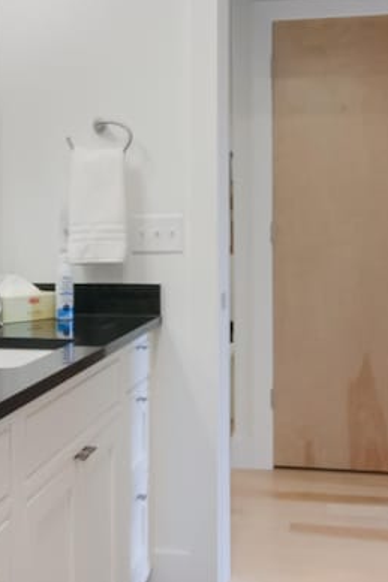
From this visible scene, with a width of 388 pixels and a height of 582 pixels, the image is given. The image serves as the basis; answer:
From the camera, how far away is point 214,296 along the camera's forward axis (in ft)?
7.93

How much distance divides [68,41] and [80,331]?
928 mm

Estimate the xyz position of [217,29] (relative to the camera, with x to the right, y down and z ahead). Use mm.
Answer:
(69, -770, 2385)

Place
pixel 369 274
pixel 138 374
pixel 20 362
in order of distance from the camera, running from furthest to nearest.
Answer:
pixel 369 274 → pixel 138 374 → pixel 20 362

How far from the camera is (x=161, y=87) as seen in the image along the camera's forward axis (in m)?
2.42

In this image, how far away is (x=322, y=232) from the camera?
3.70 meters

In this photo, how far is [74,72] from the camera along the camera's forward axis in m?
2.46

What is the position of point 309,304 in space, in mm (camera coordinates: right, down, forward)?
(515, 57, 3725)

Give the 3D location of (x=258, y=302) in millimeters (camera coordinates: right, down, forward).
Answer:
(290, 51, 3760)

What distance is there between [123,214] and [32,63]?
58 centimetres

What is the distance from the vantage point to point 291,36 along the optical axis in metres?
3.65

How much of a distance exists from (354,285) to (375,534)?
1118 millimetres

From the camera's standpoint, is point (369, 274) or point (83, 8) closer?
point (83, 8)

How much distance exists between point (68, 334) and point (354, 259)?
194 cm

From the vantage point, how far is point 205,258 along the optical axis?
2424 mm

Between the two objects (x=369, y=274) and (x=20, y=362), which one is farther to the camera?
(x=369, y=274)

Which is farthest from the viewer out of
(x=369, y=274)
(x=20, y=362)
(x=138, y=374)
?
(x=369, y=274)

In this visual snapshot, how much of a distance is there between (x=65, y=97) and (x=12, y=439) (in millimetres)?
1407

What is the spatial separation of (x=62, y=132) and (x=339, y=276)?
1659mm

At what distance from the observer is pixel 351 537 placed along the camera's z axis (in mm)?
3010

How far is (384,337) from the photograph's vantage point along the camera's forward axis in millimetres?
3684

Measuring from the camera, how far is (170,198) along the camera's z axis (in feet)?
7.98
